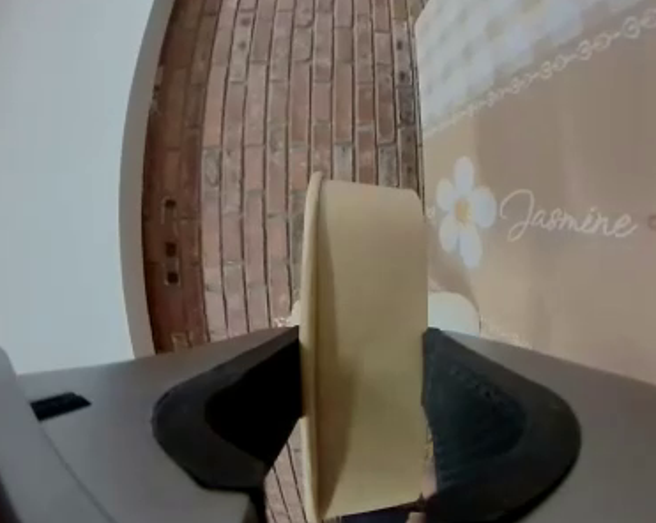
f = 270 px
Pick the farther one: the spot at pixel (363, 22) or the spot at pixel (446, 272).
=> The spot at pixel (363, 22).
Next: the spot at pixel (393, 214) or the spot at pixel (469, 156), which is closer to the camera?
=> The spot at pixel (393, 214).
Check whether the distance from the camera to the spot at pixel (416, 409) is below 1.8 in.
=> No.
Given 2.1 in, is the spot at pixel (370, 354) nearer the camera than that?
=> No.
